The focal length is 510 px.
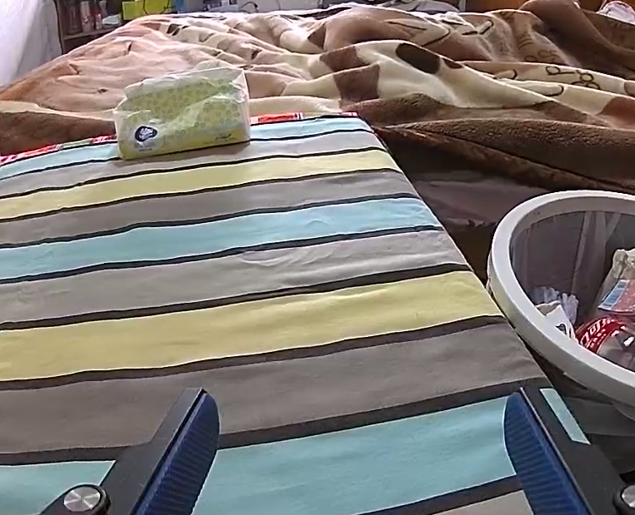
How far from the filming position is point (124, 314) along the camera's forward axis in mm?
292

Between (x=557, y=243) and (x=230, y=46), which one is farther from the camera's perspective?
(x=230, y=46)

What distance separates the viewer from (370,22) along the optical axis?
0.963 meters

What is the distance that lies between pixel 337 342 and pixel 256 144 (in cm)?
29.4

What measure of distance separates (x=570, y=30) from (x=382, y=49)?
542 mm

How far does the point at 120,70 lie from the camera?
0.964m

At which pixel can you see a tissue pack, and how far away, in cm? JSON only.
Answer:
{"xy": [184, 115], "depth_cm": 49.4}

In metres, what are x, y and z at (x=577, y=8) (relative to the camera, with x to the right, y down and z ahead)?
(0.601, -0.598, 0.999)

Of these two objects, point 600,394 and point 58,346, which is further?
point 58,346

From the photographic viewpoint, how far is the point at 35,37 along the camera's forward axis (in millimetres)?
1949

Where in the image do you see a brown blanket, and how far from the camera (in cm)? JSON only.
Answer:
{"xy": [538, 86], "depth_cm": 83.2}

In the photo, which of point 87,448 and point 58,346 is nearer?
point 87,448

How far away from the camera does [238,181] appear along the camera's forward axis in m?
0.434

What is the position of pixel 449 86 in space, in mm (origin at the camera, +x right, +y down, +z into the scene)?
(216, -288, 803)

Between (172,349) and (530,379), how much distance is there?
0.617 feet

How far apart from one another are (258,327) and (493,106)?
26.14 inches

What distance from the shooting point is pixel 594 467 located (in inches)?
3.03

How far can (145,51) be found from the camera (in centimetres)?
114.1

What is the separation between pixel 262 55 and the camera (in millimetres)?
1059
